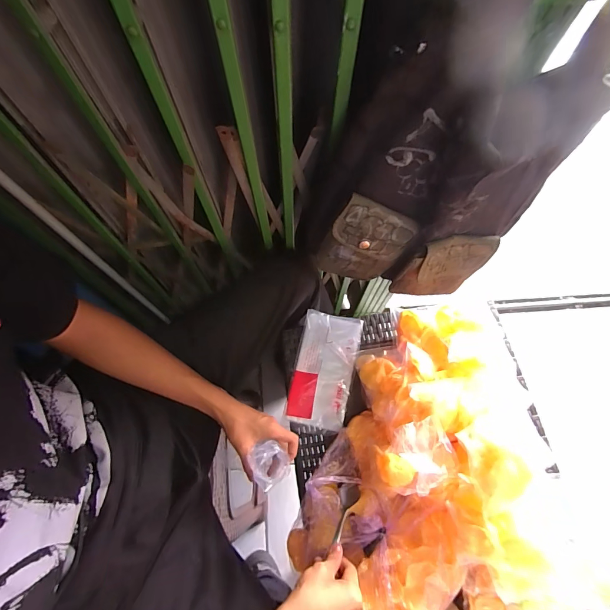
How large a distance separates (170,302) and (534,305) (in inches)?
45.19

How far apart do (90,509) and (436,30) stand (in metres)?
0.57

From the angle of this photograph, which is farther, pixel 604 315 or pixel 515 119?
pixel 604 315

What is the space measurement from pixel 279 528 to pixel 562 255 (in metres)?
1.28

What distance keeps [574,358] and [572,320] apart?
0.14m

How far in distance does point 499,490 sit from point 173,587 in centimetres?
42.9

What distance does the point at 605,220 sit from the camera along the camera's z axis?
1.25 metres

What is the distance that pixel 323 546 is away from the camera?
1.726 ft

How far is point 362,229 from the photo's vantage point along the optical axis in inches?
18.55

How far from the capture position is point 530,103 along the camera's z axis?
315mm

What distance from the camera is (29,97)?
427mm

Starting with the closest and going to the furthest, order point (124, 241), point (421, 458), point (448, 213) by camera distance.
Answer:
point (448, 213) < point (421, 458) < point (124, 241)

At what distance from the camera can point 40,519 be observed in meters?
0.30

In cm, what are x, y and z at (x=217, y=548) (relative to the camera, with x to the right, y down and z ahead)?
(-12.9, 36.0, 51.0)

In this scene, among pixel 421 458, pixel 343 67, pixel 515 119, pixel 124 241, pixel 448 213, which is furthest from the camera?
pixel 124 241

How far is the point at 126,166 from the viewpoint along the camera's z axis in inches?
18.67

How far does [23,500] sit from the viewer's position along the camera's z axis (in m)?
0.30

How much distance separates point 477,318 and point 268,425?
2.943 feet

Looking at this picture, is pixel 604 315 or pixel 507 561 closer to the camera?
pixel 507 561

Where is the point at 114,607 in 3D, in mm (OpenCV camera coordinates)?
(-219, 348, 398)

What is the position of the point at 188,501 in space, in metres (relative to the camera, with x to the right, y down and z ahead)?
(-0.163, 0.273, 0.480)

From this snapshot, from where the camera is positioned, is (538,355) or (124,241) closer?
(124,241)

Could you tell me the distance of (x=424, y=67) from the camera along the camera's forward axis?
312 mm
